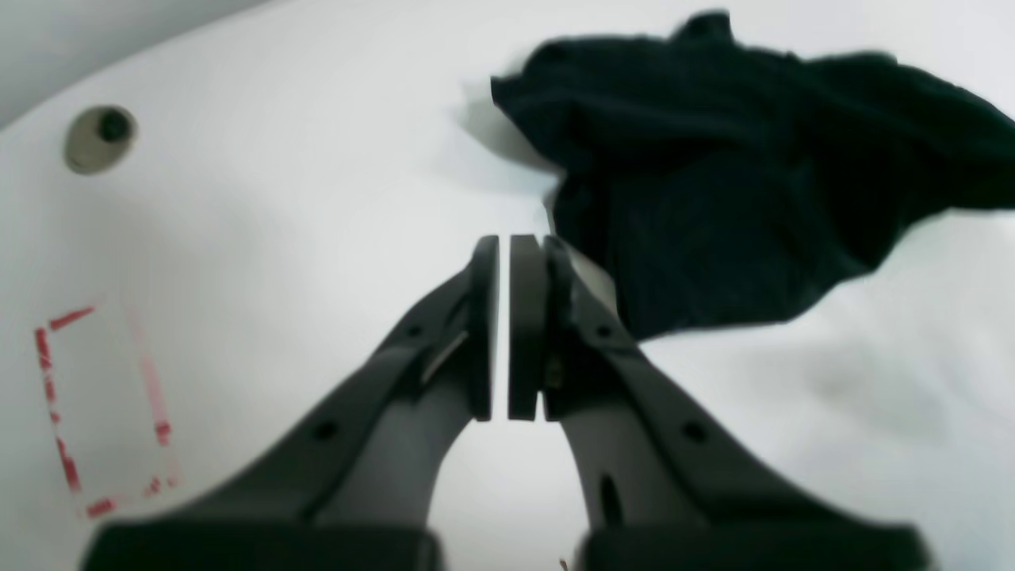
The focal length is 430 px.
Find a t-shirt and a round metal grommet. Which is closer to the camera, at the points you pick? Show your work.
T-shirt: at (714, 174), depth ≈ 31.7 cm
Round metal grommet: at (98, 139), depth ≈ 36.6 cm
Compare the depths: 31.7 < 36.6
Answer: t-shirt
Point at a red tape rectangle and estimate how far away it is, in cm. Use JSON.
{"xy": [103, 412], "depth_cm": 31.0}
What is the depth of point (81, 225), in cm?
34.6
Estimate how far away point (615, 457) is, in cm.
7.5
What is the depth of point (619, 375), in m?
0.07
